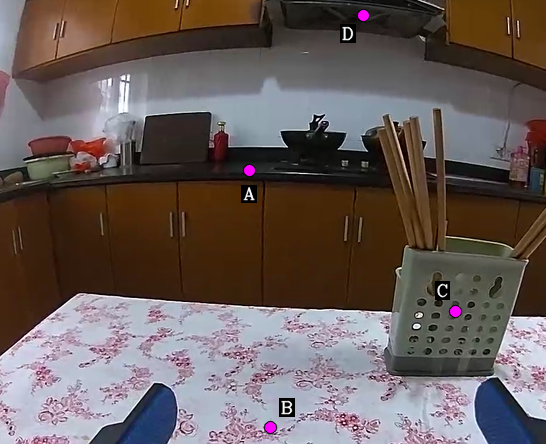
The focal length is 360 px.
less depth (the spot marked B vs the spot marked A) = The spot marked B.
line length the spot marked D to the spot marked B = 6.2 ft.
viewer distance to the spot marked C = 1.1 ft.
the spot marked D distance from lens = 5.3 ft.
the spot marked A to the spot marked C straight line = 4.4 ft.
